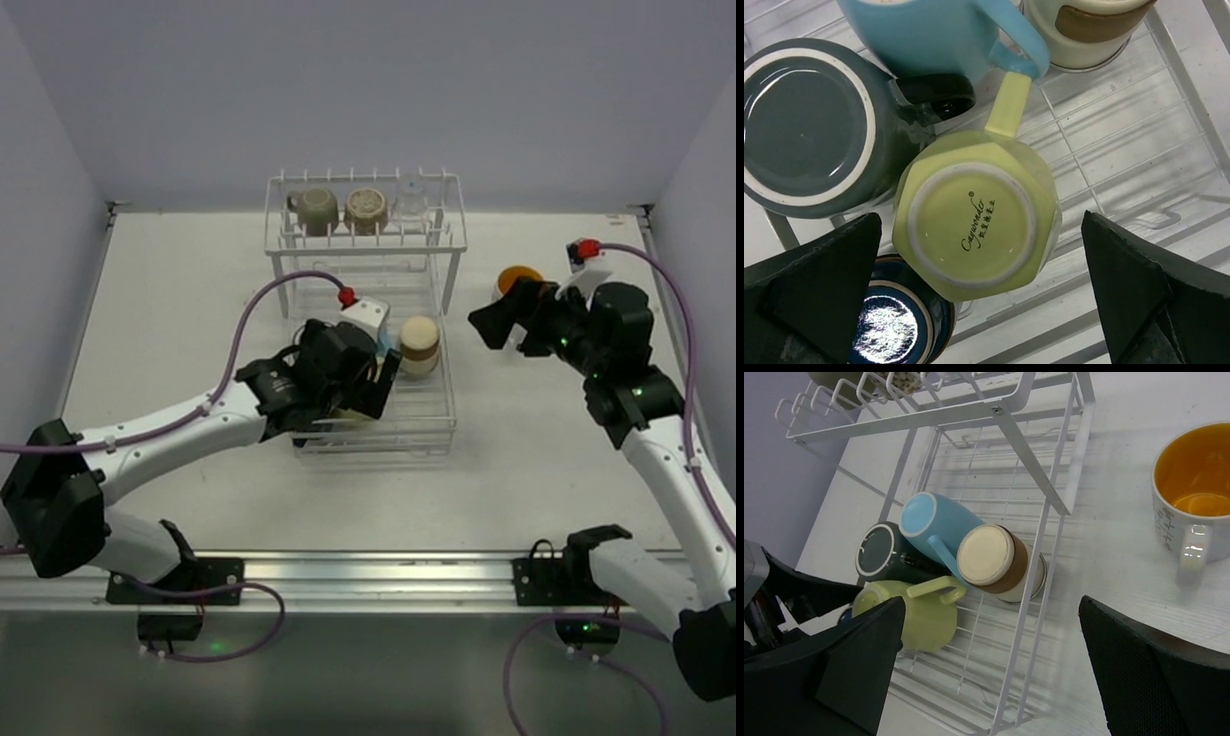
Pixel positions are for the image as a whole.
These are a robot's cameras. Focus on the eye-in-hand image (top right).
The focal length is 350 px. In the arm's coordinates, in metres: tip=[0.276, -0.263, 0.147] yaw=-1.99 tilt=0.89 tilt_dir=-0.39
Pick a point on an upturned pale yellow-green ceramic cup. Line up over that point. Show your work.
Upturned pale yellow-green ceramic cup: at (974, 229)
Going straight down, the gripper lands at: (977, 239)
Error right in the picture ≈ 0.001 m
Error up in the picture ≈ 0.006 m
Picture right, in the arm's axes = (cos(yaw), sin(yaw)) = (cos(-1.99), sin(-1.99)) = (-0.407, -0.913)
Picture up, in the arm's axes = (-sin(yaw), cos(yaw)) = (0.913, -0.407)
Move = error right * picture right + error up * picture up = 0.001 * (-0.407, -0.913) + 0.006 * (0.913, -0.407) = (0.005, -0.003) m
Target = tip + move = (0.276, -0.263) + (0.005, -0.003) = (0.281, -0.266) m
Length of the move = sqrt(0.005^2 + (-0.003)^2) = 0.006 m
Lined up already (within 0.02 m)? 0.006 < 0.02, so yes
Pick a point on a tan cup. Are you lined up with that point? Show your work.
Tan cup: at (1100, 20)
Going straight down, the gripper lands at: (977, 239)
Error right in the picture ≈ 0.057 m
Error up in the picture ≈ 0.101 m
Picture right, in the arm's axes = (cos(yaw), sin(yaw)) = (cos(-1.99), sin(-1.99)) = (-0.407, -0.913)
Picture up, in the arm's axes = (-sin(yaw), cos(yaw)) = (0.913, -0.407)
Move = error right * picture right + error up * picture up = 0.057 * (-0.407, -0.913) + 0.101 * (0.913, -0.407) = (0.069, -0.093) m
Target = tip + move = (0.276, -0.263) + (0.069, -0.093) = (0.345, -0.356) m
Length of the move = sqrt(0.069^2 + (-0.093)^2) = 0.116 m
Lined up (within 0.02 m)? 0.116 >= 0.02, so no
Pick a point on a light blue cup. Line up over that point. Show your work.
Light blue cup: at (914, 14)
Going straight down, the gripper lands at: (977, 239)
Error right in the picture ≈ -0.025 m
Error up in the picture ≈ 0.092 m
Picture right, in the arm's axes = (cos(yaw), sin(yaw)) = (cos(-1.99), sin(-1.99)) = (-0.407, -0.913)
Picture up, in the arm's axes = (-sin(yaw), cos(yaw)) = (0.913, -0.407)
Move = error right * picture right + error up * picture up = -0.025 * (-0.407, -0.913) + 0.092 * (0.913, -0.407) = (0.094, -0.015) m
Target = tip + move = (0.276, -0.263) + (0.094, -0.015) = (0.370, -0.278) m
Length of the move = sqrt(0.094^2 + (-0.015)^2) = 0.095 m
Lined up already (within 0.02 m)? 0.095 >= 0.02, so no
